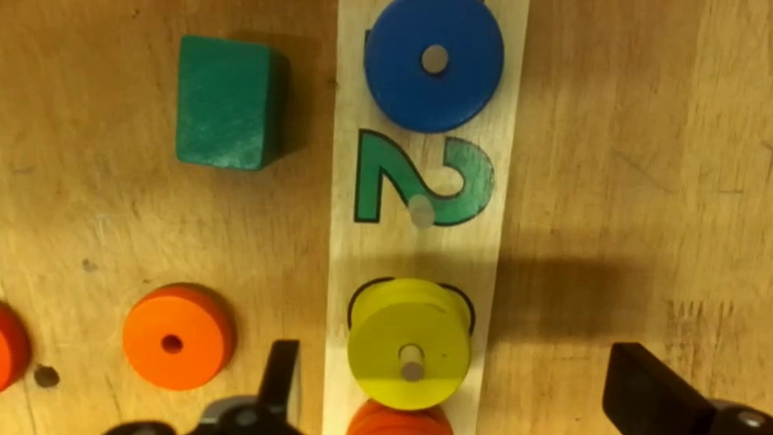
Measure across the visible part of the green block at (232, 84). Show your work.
Physical size ≈ 3.2 cm
Edges: (225, 167), (236, 40)
Size in the image = sqrt((236 - 225)^2 + (167 - 40)^2) = 127 px
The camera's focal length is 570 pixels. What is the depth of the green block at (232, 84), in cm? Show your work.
Distance = focal length * physical size / size in the image = 570 * 3.2 / 127 = 14.4 cm
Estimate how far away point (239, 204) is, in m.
0.190
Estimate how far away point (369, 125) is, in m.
0.179
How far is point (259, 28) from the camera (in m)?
0.173
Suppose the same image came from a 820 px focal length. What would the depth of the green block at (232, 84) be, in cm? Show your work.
Distance = focal length * physical size / size in the image = 820 * 3.2 / 127 = 20.7 cm
